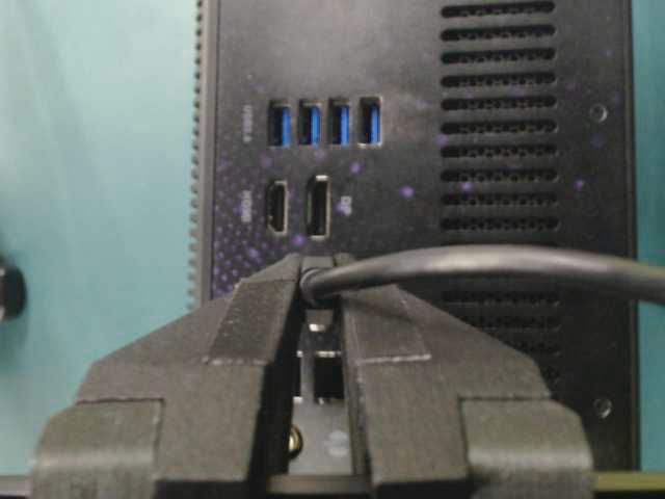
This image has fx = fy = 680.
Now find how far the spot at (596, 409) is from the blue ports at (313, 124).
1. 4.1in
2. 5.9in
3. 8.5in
1. 4.1in
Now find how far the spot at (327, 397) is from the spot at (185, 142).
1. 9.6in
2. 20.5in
1. 9.6in
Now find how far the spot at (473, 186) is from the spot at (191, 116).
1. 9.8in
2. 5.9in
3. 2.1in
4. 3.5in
1. 9.8in
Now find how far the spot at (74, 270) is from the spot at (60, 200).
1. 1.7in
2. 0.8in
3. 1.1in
1. 1.7in
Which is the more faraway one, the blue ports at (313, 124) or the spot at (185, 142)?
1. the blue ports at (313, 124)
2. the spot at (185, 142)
2. the spot at (185, 142)
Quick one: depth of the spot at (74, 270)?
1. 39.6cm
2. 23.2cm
1. 39.6cm
